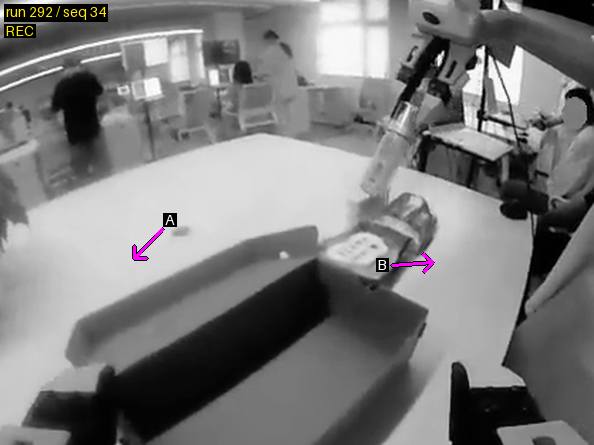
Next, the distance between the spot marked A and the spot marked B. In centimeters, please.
Roughly 55.0 centimetres in a straight line.
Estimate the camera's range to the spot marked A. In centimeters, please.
The camera is 50.9 centimetres from the spot marked A.
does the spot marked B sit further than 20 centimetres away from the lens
yes
